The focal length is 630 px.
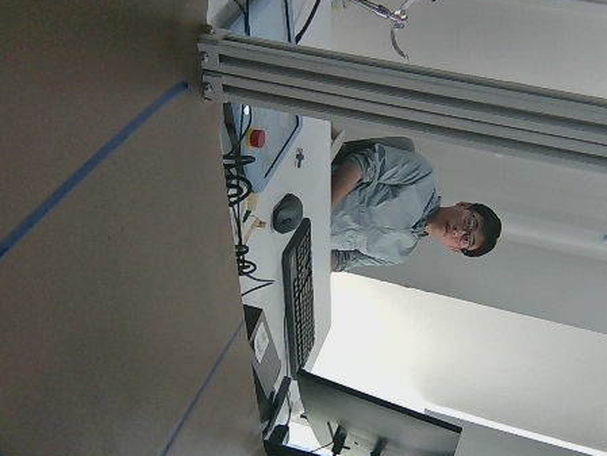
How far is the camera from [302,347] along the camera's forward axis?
161.2 centimetres

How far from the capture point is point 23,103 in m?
0.450

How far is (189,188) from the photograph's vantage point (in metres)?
0.695

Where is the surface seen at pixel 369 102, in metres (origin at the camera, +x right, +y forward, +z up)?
(0.064, 0.606, 0.120)

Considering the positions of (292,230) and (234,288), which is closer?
(234,288)

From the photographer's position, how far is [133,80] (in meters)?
0.562

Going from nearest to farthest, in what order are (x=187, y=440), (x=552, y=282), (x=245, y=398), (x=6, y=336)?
(x=6, y=336), (x=187, y=440), (x=245, y=398), (x=552, y=282)

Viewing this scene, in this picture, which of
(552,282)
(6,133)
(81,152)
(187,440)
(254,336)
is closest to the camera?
(6,133)

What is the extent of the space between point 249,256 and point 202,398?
39.4 centimetres

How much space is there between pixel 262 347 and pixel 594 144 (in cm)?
74.9

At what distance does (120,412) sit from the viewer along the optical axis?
0.652 m

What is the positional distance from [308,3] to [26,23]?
836 millimetres

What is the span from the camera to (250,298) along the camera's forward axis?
1248mm

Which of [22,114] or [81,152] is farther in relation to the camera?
[81,152]

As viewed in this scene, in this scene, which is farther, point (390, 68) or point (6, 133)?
point (390, 68)

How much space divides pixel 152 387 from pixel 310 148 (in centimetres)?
79.4

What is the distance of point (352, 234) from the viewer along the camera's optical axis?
2186 millimetres

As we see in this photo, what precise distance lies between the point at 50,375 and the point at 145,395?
0.588ft

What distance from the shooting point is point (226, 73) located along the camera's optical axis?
64.8 cm

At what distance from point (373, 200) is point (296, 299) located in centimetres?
76.8

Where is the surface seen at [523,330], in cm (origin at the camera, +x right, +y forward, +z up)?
(87.4, 242.4, -40.7)

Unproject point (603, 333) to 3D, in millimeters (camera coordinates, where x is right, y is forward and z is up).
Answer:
(1135, 2289, -397)

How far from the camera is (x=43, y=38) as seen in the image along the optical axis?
456mm
